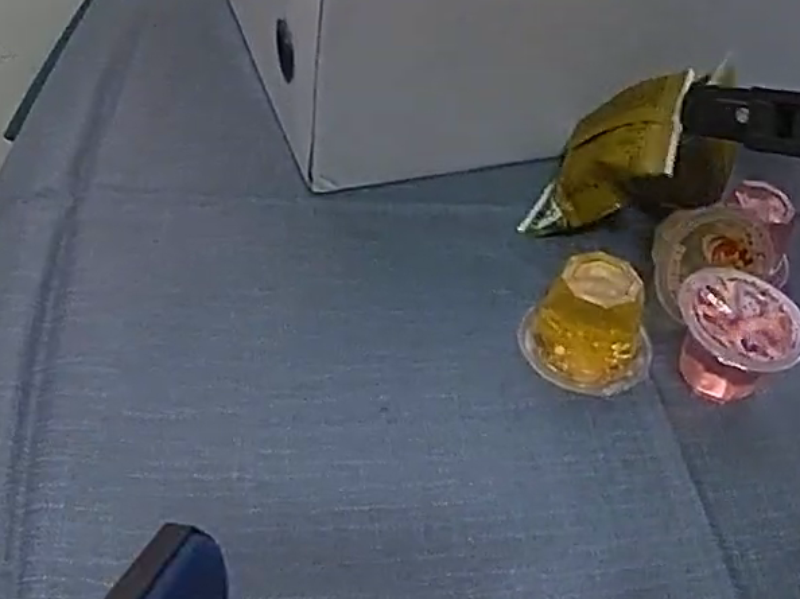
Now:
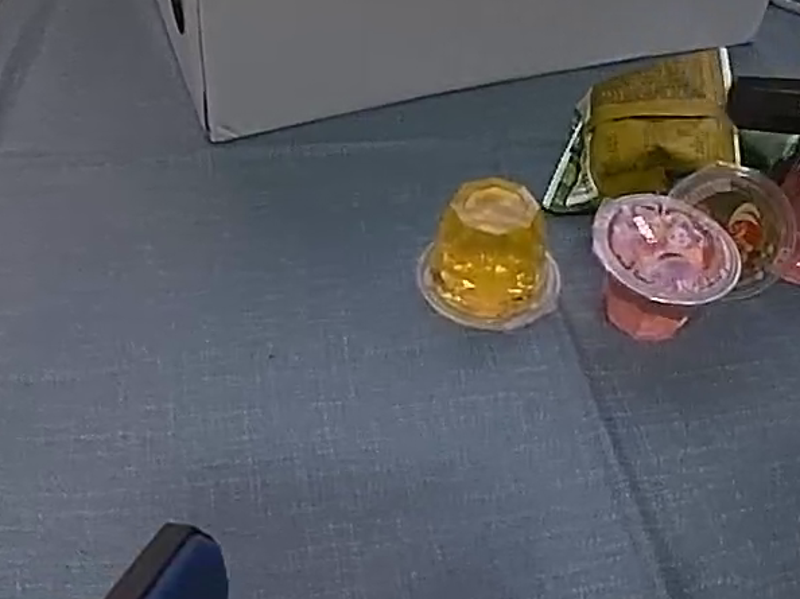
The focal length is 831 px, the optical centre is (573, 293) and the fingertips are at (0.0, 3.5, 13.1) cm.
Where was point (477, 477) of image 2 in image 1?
[581, 531]
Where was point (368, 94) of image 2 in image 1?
[466, 158]
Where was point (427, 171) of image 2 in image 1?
[524, 238]
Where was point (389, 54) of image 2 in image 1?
[490, 121]
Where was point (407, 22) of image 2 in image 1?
[510, 92]
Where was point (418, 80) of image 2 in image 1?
[511, 146]
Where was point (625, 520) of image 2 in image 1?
[715, 575]
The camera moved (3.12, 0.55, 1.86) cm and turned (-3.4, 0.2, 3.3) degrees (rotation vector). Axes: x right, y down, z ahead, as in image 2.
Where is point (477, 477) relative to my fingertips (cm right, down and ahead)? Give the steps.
Match in image 1: (581, 531)
Lens distortion: small
With the camera's turn undone = (581, 531) rotated by (3.4, -0.2, -3.3) degrees = (590, 478)
Parallax in x = 590 - 477 = 113 px
Pixels from centre = 590 - 573 = 17 px
Depth = (focal length × move right - pixels from centre × move ahead) / parallax = (831 × 3.12 - 17 × 1.86) / 113 = (2592.72 - 31.62) / 113 = 2561.1 / 113 = 22.7 cm
Right of the camera = (x - centre x) × depth / focal length = (477 - 573) × 22.7 / 831 = -2.6 cm
Down from the camera = (y - centre y) × depth / focal length = (477 - 293) × 22.7 / 831 = 5.0 cm
From the fingertips = (right, down, depth) - fingertips = (-2.6, 5.0, 22.7) - (0.0, 3.5, 13.1) = (-2.6, 1.5, 9.6) cm
Between the fingers? no
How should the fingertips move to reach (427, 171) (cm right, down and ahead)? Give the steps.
Match in image 1: (524, 238)
Lens distortion: small
With the camera's turn undone = (524, 238) rotated by (3.4, -0.2, -3.3) degrees = (516, 191)
Parallax in x = 516 - 427 = 89 px
Pixels from centre = 516 - 573 = -57 px
Depth = (focal length × move right - pixels from centre × move ahead) / parallax = (831 × 3.12 - (-57) × 1.86) / 89 = (2592.72 - (-106.02)) / 89 = 2698.74 / 89 = 30.3 cm
Right of the camera = (x - centre x) × depth / focal length = (427 - 573) × 30.3 / 831 = -5.3 cm
Down from the camera = (y - centre y) × depth / focal length = (171 - 293) × 30.3 / 831 = -4.4 cm
From the fingertips = (right, down, depth) - fingertips = (-5.3, -4.4, 30.3) - (0.0, 3.5, 13.1) = (-5.3, -7.9, 17.2) cm
Between the fingers? no
